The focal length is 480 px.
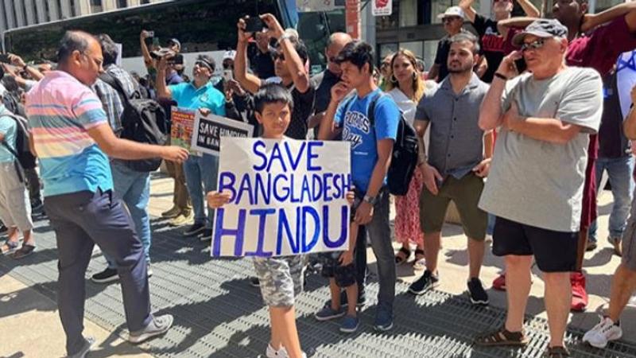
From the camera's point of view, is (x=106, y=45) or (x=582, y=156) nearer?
(x=582, y=156)

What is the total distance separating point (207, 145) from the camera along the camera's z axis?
4328 millimetres

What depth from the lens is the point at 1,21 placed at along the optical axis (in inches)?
2532

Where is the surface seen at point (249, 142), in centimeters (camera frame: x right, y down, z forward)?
(-36, -19, 252)

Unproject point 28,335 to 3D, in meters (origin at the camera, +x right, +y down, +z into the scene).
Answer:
(-2.00, 1.08, 3.35)

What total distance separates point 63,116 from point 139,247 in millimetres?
936

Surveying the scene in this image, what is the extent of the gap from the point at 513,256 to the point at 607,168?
216 centimetres

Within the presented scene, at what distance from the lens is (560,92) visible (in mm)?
2424

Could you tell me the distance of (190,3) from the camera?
13039mm

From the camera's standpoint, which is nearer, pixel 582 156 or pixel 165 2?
pixel 582 156

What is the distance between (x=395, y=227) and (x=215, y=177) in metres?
1.91

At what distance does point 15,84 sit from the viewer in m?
6.86

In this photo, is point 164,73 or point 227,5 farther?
point 227,5

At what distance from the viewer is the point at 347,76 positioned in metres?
2.83

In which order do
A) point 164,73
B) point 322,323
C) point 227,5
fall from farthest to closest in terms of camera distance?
point 227,5
point 164,73
point 322,323

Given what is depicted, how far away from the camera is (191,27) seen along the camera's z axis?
13.1 metres

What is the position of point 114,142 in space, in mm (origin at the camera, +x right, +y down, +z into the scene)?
(-1101, -200, 2625)

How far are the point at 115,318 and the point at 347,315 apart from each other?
5.58ft

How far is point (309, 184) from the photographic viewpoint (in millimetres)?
2688

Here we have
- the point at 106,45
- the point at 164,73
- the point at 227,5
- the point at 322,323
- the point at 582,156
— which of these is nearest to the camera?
the point at 582,156

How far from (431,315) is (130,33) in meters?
14.4

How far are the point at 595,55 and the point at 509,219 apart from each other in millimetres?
1121

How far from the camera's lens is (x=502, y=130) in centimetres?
267
